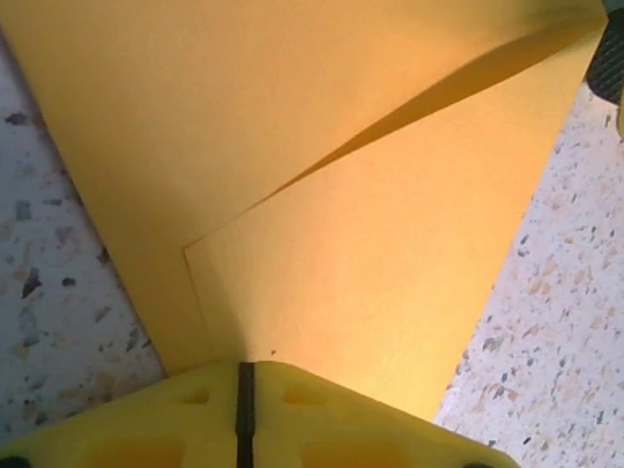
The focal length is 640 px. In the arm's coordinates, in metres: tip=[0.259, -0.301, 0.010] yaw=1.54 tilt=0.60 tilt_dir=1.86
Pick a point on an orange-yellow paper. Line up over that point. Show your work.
Orange-yellow paper: at (254, 15)
Spot straight below the gripper: (240, 386)
Offset right in the picture ≈ 0.001 m
Offset up in the picture ≈ 0.054 m
Picture right, in the arm's axes = (cos(yaw), sin(yaw)) = (cos(1.54), sin(1.54)) = (0.031, 1.000)
Picture up, in the arm's axes = (-sin(yaw), cos(yaw)) = (-1.000, 0.031)
Move = offset right × picture right + offset up × picture up = 0.001 × (0.031, 1.000) + 0.054 × (-1.000, 0.031) = (-0.054, 0.003) m
New position = tip + move = (0.259, -0.301) + (-0.054, 0.003) = (0.205, -0.298) m
Distance to move = √((-0.054)² + 0.003²) = 0.054 m
Lined up to begin with (within 0.02 m)? 0.054 ≥ 0.02, so no
